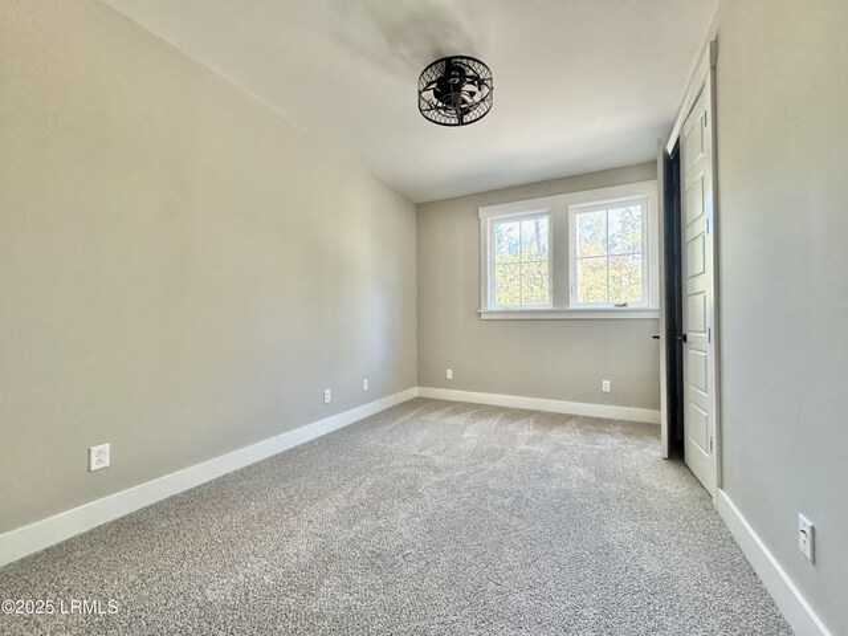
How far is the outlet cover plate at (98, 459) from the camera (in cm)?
179.3
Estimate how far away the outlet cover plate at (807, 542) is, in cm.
110.0
